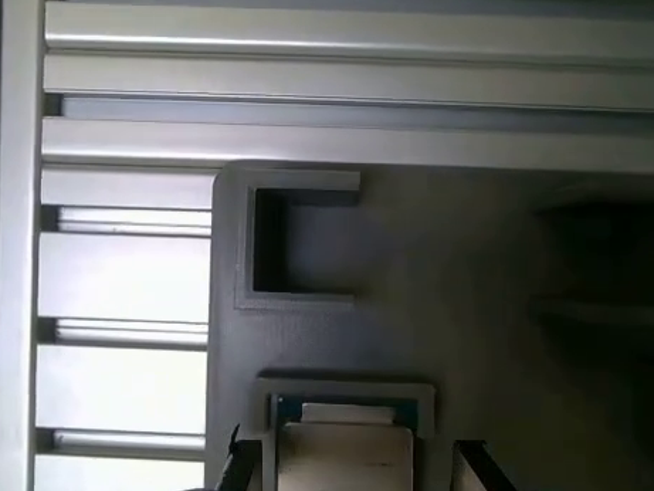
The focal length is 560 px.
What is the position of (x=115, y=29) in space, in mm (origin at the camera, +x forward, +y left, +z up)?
(199, 74, 75)

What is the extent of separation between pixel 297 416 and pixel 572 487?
0.098 metres

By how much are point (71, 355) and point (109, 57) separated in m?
0.106

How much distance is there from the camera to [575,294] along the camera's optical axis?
18.9 cm

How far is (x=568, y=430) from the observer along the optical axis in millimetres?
187

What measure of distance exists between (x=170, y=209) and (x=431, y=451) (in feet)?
0.404

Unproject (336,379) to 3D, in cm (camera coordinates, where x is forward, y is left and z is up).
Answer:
(18.6, -0.3, -4.5)

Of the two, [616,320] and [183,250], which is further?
[183,250]

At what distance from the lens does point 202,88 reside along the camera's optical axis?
0.198 metres

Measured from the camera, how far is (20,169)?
7.74 inches

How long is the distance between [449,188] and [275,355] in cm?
8.1

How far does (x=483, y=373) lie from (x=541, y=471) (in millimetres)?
39

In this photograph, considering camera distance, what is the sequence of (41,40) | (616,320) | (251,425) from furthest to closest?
(41,40) > (251,425) > (616,320)

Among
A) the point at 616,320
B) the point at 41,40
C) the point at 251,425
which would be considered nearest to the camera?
the point at 616,320

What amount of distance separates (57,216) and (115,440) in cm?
8.3

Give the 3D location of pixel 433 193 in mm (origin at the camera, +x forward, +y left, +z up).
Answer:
(192, -36, 17)

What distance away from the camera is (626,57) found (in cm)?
19.9

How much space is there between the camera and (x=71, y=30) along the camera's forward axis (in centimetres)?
19.8

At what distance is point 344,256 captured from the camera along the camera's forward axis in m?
0.189

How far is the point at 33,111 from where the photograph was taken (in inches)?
7.78

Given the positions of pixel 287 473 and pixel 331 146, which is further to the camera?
pixel 331 146

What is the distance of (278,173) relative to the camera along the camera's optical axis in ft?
0.504
